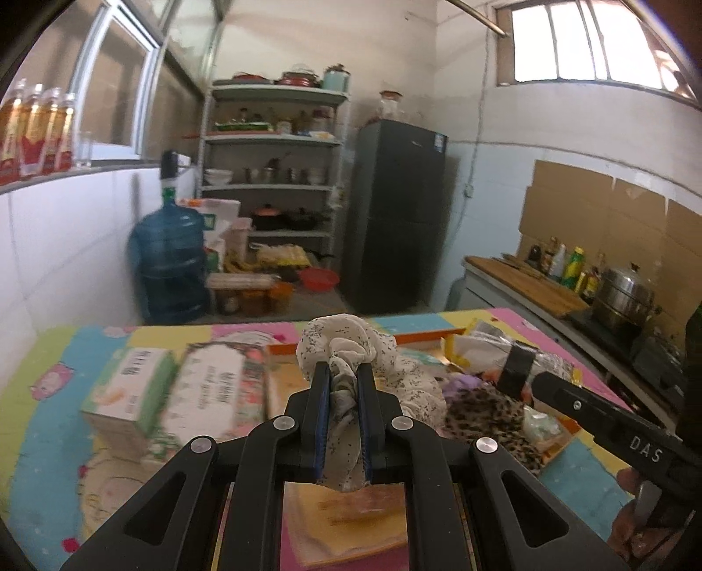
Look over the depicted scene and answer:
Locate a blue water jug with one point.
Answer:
(169, 259)

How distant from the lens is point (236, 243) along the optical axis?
1.282 m

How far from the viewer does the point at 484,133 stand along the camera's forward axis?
1.521 m

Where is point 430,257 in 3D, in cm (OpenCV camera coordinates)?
(68.6, -35.1, 213.5)

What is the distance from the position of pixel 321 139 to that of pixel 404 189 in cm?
69.5

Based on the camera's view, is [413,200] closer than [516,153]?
No

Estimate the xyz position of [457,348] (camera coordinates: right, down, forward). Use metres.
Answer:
(0.077, 0.033, 0.174)

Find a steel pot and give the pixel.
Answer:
[623,298]

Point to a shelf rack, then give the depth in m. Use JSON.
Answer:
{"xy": [272, 175], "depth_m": 1.781}

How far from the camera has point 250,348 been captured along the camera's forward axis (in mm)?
247

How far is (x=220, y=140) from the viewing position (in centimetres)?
147.4

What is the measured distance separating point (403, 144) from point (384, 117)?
17.34 inches

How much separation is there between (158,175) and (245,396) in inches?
44.89

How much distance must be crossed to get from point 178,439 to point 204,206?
1.206 meters

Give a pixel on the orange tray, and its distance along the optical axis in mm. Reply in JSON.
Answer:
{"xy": [421, 336], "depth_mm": 350}

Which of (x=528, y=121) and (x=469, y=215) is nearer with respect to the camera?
(x=528, y=121)

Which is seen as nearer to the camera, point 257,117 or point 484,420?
point 484,420

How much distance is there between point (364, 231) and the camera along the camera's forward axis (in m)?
1.873

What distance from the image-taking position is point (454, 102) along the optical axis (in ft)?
5.649

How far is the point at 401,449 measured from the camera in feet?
0.234

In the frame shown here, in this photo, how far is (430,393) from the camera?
0.139m

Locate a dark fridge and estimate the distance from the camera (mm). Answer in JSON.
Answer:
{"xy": [395, 211], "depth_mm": 1848}

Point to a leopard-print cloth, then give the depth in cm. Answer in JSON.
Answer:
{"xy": [487, 417], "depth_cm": 17.6}
